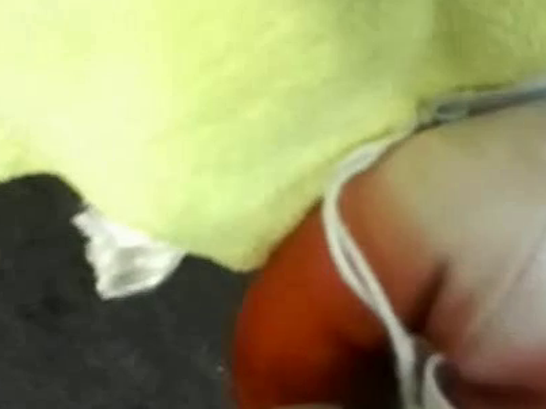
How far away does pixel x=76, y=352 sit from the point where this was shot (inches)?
8.9 in
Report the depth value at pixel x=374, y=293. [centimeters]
12.8 cm
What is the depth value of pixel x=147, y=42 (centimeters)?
11.5 cm
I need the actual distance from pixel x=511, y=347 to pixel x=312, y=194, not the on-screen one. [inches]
1.3 in
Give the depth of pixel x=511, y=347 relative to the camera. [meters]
0.124 m
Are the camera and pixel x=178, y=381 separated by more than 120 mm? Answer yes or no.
yes
